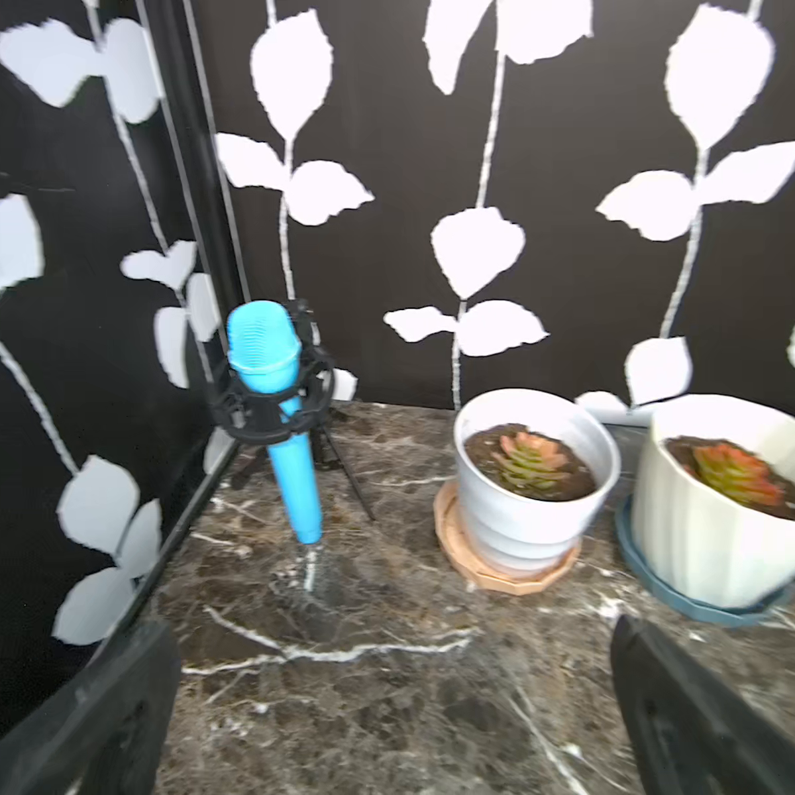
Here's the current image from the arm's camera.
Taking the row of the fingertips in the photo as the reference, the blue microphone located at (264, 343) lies above it.
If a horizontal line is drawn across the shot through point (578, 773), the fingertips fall above it.
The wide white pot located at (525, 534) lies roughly 275 millimetres from the fingertips.
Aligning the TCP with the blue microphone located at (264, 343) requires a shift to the left.
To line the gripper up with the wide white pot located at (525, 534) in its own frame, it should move 102 millimetres right and 163 millimetres down.
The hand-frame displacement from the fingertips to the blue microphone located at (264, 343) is 87 millimetres left, 25 millimetres down and 221 millimetres forward.
